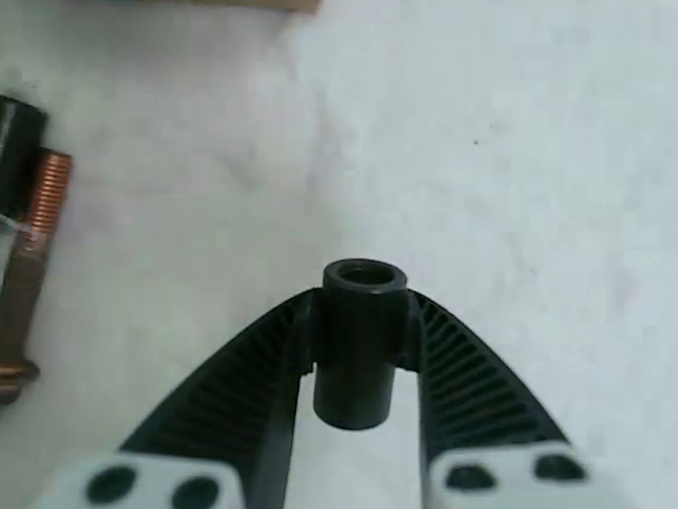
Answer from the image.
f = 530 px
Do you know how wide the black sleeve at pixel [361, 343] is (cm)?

2.0 cm.

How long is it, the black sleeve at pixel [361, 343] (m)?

0.039 m.

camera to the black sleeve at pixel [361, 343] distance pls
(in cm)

11.6 cm.

